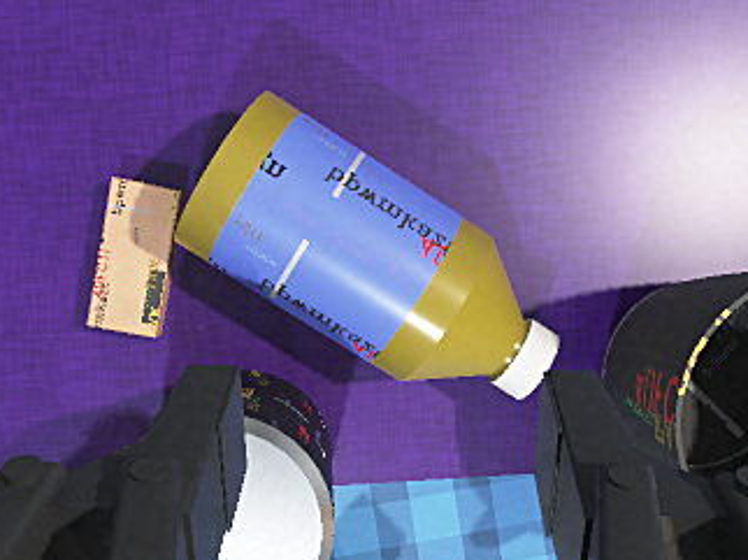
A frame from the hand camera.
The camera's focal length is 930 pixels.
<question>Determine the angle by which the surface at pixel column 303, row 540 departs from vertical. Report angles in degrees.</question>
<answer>90 deg</answer>
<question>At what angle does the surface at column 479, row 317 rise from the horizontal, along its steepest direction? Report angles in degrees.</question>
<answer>37 deg</answer>
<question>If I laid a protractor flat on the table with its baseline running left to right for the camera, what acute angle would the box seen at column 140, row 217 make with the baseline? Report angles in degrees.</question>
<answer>79 deg</answer>
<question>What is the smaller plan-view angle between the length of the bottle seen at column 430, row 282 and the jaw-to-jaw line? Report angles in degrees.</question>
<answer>32 deg</answer>
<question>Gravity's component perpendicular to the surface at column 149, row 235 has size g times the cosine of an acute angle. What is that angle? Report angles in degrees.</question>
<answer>0 deg</answer>
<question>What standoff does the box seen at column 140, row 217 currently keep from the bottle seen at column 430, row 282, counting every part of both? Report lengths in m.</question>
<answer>0.006 meters</answer>
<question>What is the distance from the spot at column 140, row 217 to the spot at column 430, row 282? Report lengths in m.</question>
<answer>0.124 meters</answer>
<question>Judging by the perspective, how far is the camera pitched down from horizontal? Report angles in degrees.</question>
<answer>86 deg</answer>
